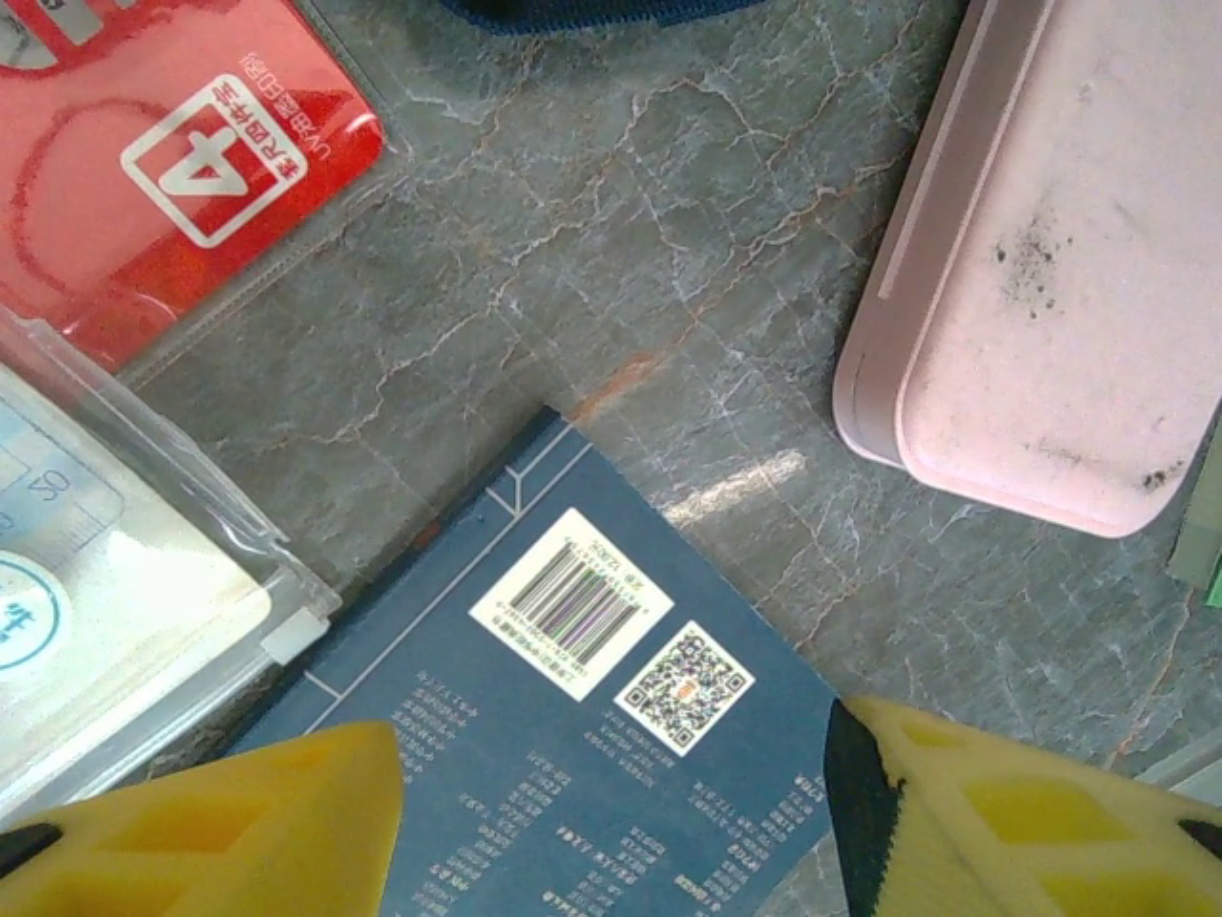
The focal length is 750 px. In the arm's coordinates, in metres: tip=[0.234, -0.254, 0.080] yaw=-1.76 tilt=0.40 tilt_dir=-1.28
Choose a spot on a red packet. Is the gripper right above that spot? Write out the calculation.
Red packet: at (180, 132)
Spot straight below the gripper: (506, 562)
Gap right in the image ≈ -0.045 m
Gap up in the image ≈ 0.078 m
Image right, in the arm's axes = (cos(yaw), sin(yaw)) = (cos(-1.76), sin(-1.76)) = (-0.188, -0.982)
Image up, in the arm's axes = (-sin(yaw), cos(yaw)) = (0.982, -0.188)
Move = gap right × image right + gap up × image up = -0.045 × (-0.188, -0.982) + 0.078 × (0.982, -0.188) = (0.085, 0.030) m
New position = tip + move = (0.234, -0.254) + (0.085, 0.030) = (0.319, -0.224) m
Distance to move = √(0.085² + 0.030²) = 0.090 m
Lined up (within 0.02 m)? 0.090 ≥ 0.02, so no
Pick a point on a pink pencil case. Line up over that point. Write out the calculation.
Pink pencil case: at (1033, 354)
Spot straight below the gripper: (506, 562)
Gap right in the image ≈ 0.105 m
Gap up in the image ≈ 0.037 m
Image right, in the arm's axes = (cos(yaw), sin(yaw)) = (cos(-1.76), sin(-1.76)) = (-0.188, -0.982)
Image up, in the arm's axes = (-sin(yaw), cos(yaw)) = (0.982, -0.188)
Move = gap right × image right + gap up × image up = 0.105 × (-0.188, -0.982) + 0.037 × (0.982, -0.188) = (0.017, -0.110) m
New position = tip + move = (0.234, -0.254) + (0.017, -0.110) = (0.251, -0.364) m
Distance to move = √(0.017² + (-0.110)²) = 0.111 m
Already lined up (within 0.02 m)? 0.111 ≥ 0.02, so no
